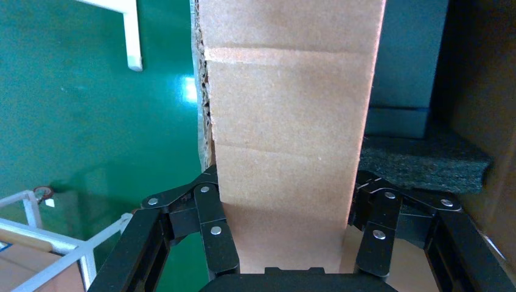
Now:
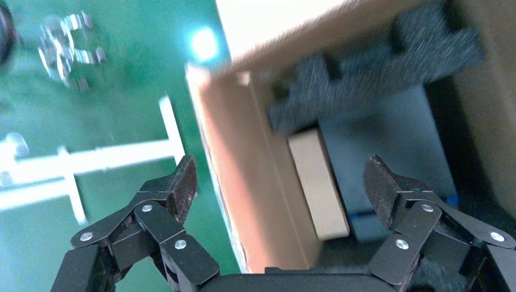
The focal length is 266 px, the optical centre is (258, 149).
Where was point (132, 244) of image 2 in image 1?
on the gripper
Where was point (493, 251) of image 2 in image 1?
on the gripper
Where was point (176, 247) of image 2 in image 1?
on the gripper
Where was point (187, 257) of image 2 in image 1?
on the gripper
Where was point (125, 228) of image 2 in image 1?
on the gripper
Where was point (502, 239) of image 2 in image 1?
on the gripper
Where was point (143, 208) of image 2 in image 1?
on the gripper
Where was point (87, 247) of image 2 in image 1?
on the gripper
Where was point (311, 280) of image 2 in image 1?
on the gripper
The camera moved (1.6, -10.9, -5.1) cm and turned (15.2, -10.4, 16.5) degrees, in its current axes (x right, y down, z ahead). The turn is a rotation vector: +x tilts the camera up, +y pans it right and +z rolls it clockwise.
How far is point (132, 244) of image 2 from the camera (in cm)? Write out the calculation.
In image 1: it moves with the camera, so can't triangulate
Depth ≈ 10.0 cm
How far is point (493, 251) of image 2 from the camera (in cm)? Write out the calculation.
In image 1: it moves with the camera, so can't triangulate
Depth ≈ 8.5 cm
